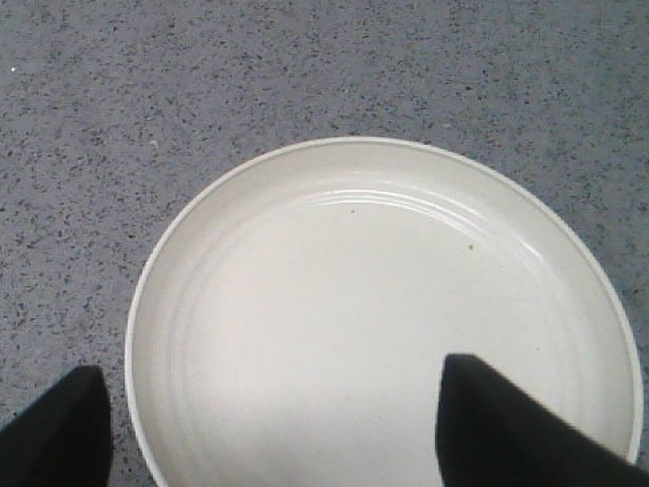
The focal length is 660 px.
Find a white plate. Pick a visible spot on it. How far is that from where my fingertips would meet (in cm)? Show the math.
Where the fingertips would meet: pixel (271, 404), depth: about 12.0 cm
White plate: pixel (306, 296), depth: about 29.2 cm
Ahead = object depth - fingertip depth = 29.2 - 12.0 = 17.2 cm
Right of the fingertips: about 1.6 cm
Down from the fingertips: about -0.5 cm
Straight-line distance = sqrt(ahead^2 + right^2 + down^2) = sqrt(17.2^2 + 1.6^2 + (-0.5)^2) = 17.3 cm
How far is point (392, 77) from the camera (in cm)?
37.0
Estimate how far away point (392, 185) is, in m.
0.313
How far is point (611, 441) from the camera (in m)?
0.242
